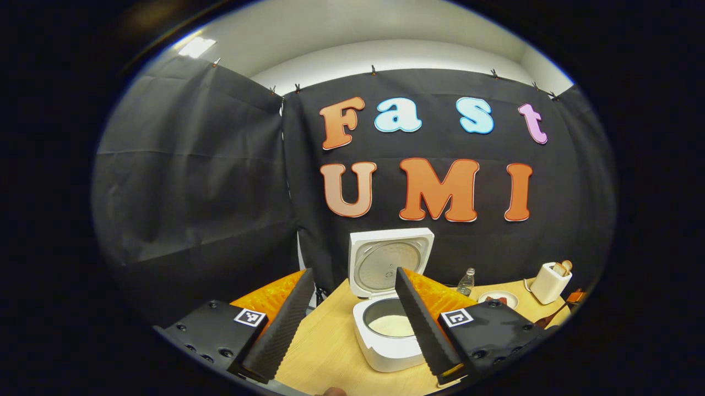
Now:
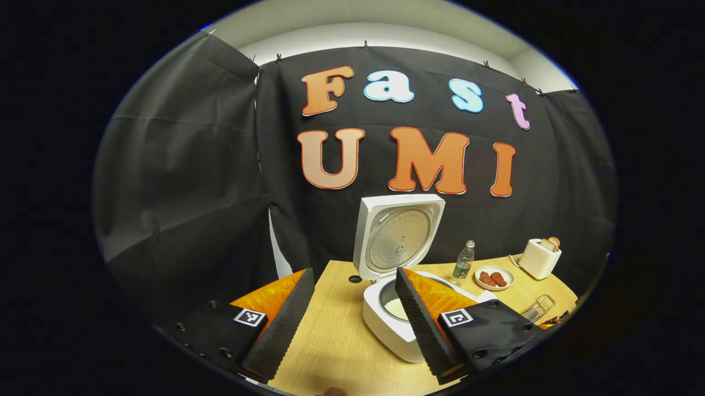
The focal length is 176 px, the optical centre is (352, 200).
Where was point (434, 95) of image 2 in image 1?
[442, 120]
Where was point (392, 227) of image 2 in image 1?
[378, 257]
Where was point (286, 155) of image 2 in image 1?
[312, 184]
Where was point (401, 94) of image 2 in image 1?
[409, 123]
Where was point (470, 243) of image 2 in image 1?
[470, 271]
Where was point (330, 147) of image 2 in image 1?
[347, 179]
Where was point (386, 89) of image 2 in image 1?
[395, 119]
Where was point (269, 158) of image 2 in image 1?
[297, 186]
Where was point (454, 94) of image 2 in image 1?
[462, 116]
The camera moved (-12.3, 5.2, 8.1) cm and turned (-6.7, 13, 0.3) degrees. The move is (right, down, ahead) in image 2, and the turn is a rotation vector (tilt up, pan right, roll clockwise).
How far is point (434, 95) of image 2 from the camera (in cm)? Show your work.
In image 1: (442, 120)
Lens distortion: too large to triangulate
Depth ≈ 64.1 cm
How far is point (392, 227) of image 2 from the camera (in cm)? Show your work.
In image 1: (378, 257)
Lens distortion: too large to triangulate
Depth ≈ 37.6 cm
